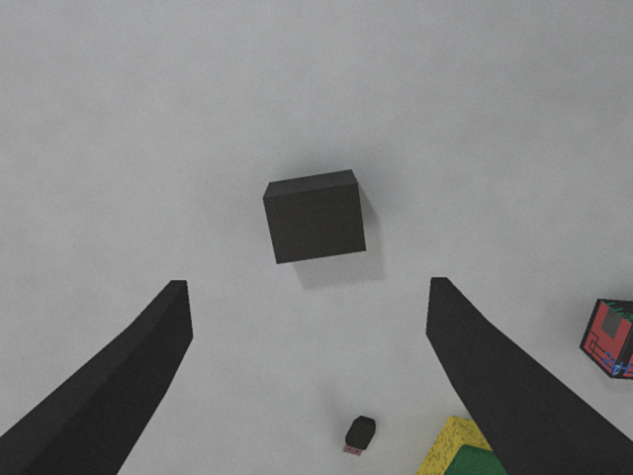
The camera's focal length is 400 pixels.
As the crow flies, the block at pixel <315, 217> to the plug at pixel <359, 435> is 185 millimeters.
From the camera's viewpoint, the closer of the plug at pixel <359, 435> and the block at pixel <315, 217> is the block.
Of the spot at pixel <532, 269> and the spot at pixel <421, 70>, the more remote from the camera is the spot at pixel <532, 269>.
